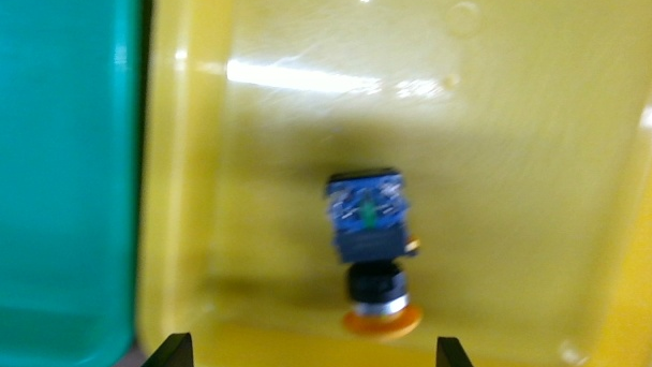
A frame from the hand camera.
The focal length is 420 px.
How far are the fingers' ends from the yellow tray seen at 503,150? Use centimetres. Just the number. 13.0
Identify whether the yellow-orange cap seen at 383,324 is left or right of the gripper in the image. right
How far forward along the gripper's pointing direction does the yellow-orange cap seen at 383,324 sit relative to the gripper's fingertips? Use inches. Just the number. 1.3
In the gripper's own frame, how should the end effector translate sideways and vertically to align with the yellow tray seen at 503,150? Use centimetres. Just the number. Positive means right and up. 9.1, 7.7
